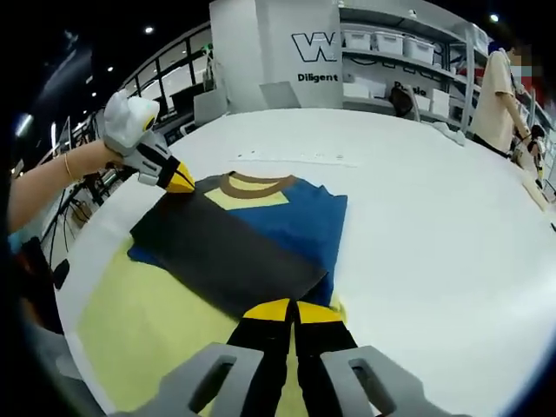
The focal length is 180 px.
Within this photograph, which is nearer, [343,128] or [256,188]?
[256,188]

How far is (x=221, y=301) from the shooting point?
5.64 inches

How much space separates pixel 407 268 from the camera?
0.165m

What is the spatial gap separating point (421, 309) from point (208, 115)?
2385 millimetres

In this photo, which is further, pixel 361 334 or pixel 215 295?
pixel 215 295

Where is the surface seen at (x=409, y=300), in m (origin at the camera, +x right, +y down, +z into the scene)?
(0.119, 0.081, 0.138)

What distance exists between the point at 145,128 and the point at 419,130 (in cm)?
83.3

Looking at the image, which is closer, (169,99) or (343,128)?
(343,128)

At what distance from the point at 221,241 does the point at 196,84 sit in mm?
3595

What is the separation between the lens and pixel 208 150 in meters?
0.483

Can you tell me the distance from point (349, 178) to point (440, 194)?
7.17 inches

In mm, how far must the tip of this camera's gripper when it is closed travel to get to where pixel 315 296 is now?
25

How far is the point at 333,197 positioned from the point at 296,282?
149 mm

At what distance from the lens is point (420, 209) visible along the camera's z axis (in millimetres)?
225

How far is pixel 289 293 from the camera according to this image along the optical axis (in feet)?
0.424

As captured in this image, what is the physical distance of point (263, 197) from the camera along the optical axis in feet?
0.895

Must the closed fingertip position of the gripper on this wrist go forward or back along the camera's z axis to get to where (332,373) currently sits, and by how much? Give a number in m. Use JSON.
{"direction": "back", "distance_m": 0.083}

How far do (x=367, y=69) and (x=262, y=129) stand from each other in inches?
84.74

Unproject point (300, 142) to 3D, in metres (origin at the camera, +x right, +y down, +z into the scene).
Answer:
(0.029, -0.193, 0.439)

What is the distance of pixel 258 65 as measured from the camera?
5.462 feet

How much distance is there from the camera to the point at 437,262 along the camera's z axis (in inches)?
6.29

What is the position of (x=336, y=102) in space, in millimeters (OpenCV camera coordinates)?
(631, -1518, 2018)

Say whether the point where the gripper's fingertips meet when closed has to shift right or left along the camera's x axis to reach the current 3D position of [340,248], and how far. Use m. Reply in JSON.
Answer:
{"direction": "right", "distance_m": 0.046}

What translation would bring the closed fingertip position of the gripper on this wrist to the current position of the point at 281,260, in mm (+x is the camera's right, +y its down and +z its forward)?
(-18, -19, 26)

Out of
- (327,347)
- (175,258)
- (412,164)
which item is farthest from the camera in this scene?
(412,164)

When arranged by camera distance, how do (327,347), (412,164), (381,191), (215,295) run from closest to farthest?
(327,347) → (215,295) → (381,191) → (412,164)

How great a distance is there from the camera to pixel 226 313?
15.1 centimetres
